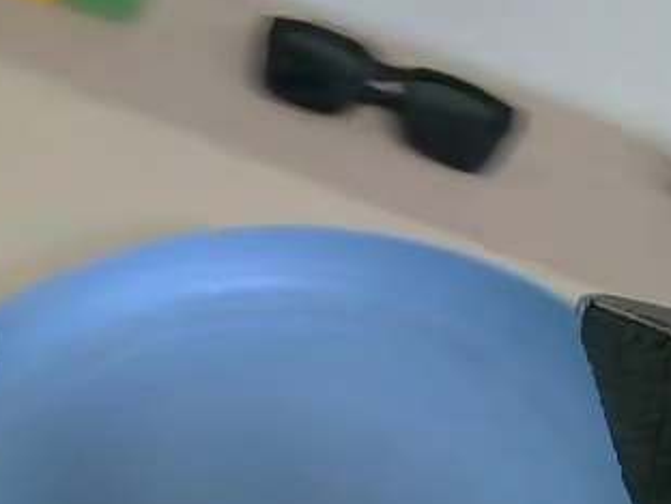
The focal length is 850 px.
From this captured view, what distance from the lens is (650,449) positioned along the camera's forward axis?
9.2cm

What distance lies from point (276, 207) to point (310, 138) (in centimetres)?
7.7

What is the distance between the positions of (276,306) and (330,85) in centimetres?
19.4

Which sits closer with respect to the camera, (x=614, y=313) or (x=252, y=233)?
(x=614, y=313)

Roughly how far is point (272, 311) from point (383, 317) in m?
0.04

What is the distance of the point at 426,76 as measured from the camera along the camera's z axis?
46.5cm

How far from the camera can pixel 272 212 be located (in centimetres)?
35.5

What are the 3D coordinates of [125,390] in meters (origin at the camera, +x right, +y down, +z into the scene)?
(-0.061, 0.041, 0.241)

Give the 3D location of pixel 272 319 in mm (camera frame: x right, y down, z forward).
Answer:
(-21, 22, 278)

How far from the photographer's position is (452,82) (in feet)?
1.52

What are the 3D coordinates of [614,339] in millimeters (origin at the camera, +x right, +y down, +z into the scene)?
(31, 10, 100)

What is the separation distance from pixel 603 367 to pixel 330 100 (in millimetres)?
356

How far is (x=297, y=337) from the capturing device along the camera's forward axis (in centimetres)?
27.6

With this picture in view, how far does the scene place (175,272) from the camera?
27.1 cm

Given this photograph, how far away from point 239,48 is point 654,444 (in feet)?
1.39

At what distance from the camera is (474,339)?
0.29m

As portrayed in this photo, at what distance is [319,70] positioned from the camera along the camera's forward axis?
17.53 inches

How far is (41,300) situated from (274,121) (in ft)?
0.68

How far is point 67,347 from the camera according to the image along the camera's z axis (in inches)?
9.63
